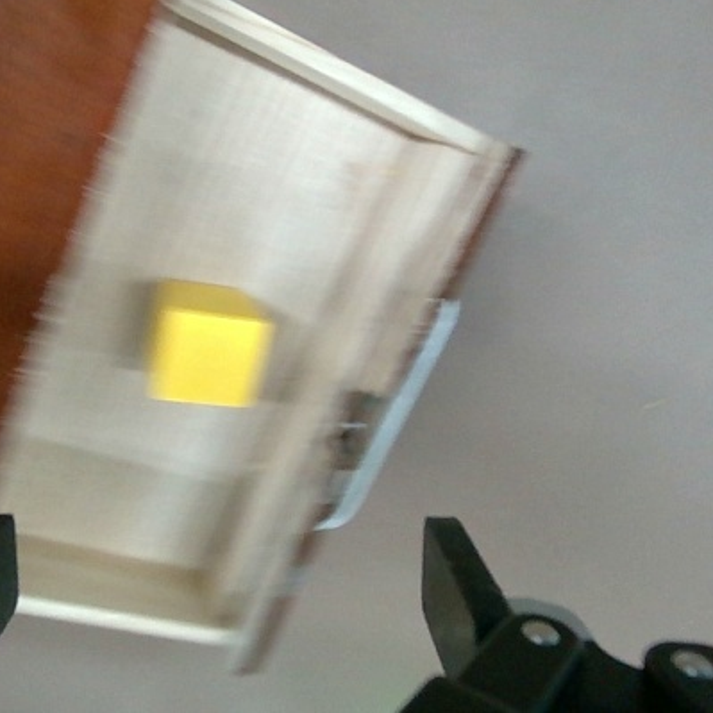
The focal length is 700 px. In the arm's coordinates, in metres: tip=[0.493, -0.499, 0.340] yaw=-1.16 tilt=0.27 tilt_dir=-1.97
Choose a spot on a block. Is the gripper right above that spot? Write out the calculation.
Block: pixel (211, 351)
Spot straight below the gripper: (171, 316)
Gap right in the picture ≈ 0.019 m
Gap up in the picture ≈ -0.020 m
Picture right, in the arm's axes = (cos(yaw), sin(yaw)) = (cos(-1.16), sin(-1.16)) = (0.399, -0.917)
Picture up, in the arm's axes = (-sin(yaw), cos(yaw)) = (0.917, 0.399)
Move = gap right × picture right + gap up × picture up = 0.019 × (0.399, -0.917) + (-0.020) × (0.917, 0.399) = (-0.011, -0.025) m
Target = tip + move = (0.493, -0.499) + (-0.011, -0.025) = (0.482, -0.524) m
Length of the move = √((-0.011)² + (-0.025)²) = 0.027 m
Lined up (within 0.02 m)? 0.027 ≥ 0.02, so no
